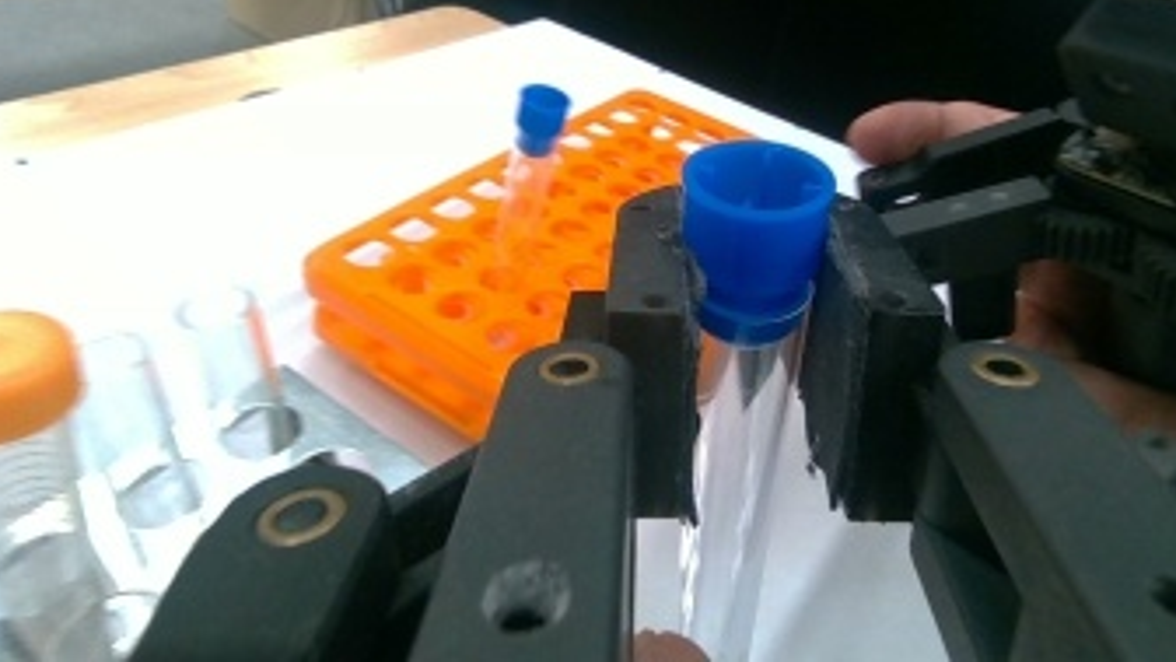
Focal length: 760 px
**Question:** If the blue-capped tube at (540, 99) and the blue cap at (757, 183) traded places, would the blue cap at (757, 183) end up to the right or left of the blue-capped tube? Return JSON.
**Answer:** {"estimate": "left"}

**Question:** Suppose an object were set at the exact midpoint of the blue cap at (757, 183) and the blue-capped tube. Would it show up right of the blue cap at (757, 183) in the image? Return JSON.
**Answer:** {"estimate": "no"}

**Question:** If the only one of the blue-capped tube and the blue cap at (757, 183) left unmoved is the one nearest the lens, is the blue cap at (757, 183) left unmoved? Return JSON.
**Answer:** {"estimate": "yes"}

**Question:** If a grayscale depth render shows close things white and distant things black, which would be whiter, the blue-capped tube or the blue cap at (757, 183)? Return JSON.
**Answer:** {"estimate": "the blue cap"}

